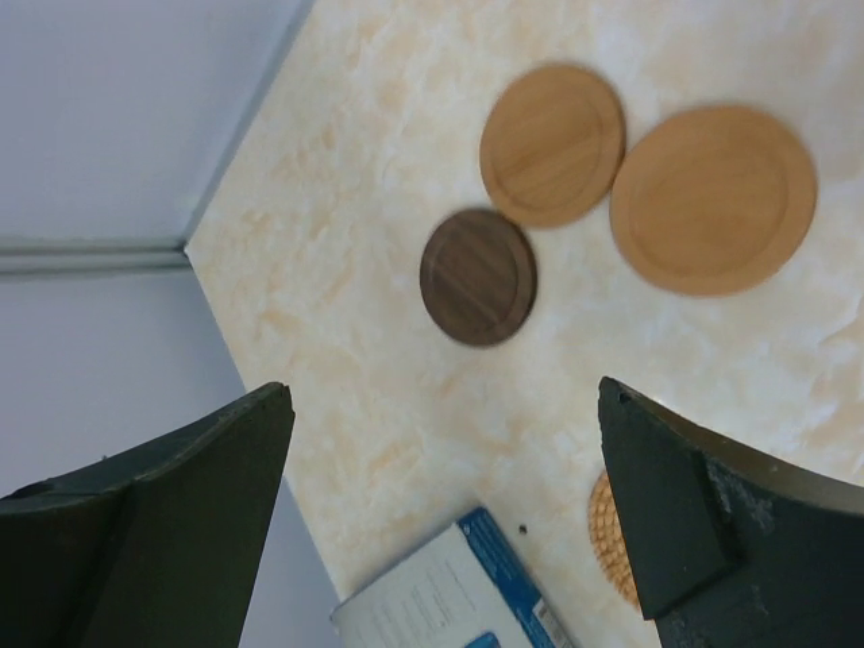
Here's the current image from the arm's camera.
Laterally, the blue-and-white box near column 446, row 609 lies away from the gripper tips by 0.4 cm to the right.
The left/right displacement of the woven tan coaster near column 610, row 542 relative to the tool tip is 9.8 cm to the right.
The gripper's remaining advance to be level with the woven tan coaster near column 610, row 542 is 1.9 cm.
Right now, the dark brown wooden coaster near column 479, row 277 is 19.7 cm from the gripper tips.
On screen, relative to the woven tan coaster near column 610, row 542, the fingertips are higher.
